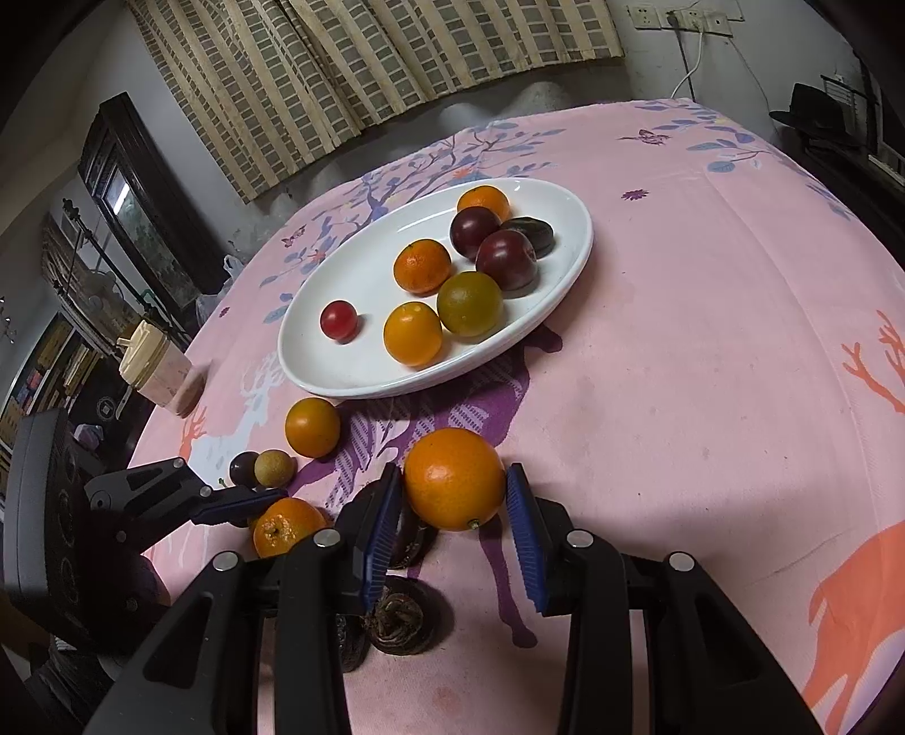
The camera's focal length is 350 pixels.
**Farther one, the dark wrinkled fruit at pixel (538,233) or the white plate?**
The white plate.

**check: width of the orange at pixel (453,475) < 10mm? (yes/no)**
No.

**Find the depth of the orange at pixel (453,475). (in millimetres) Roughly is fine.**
113mm.

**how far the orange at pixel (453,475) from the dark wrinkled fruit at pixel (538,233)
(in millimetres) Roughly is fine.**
183mm.

